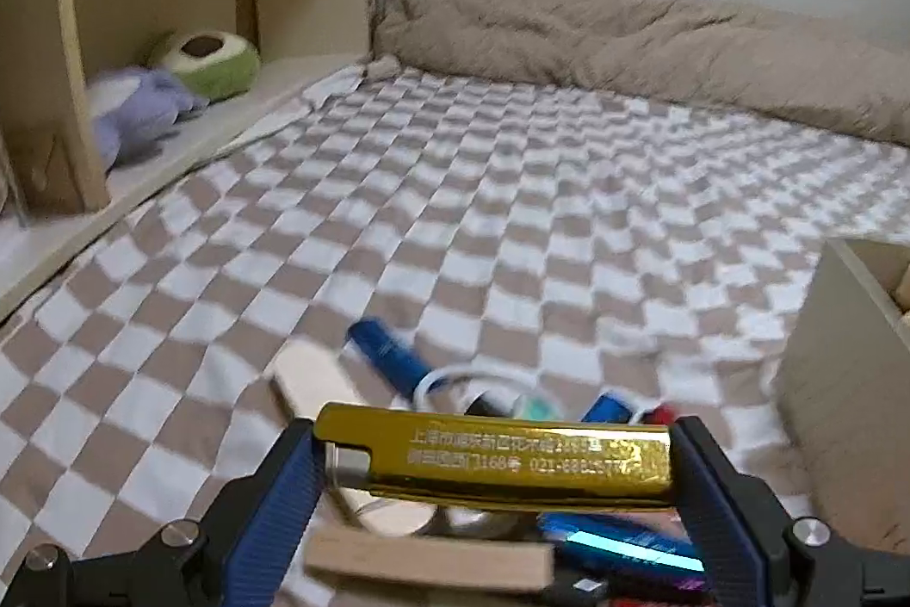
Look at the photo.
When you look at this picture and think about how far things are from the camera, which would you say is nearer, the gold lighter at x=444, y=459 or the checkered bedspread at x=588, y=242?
the gold lighter
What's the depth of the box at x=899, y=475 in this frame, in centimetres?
around 17.1 cm
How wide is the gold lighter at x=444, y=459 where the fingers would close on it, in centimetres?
around 1.9 cm
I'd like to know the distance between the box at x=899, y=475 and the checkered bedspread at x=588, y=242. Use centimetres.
around 33.4 cm
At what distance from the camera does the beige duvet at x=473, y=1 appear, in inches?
around 34.7 in
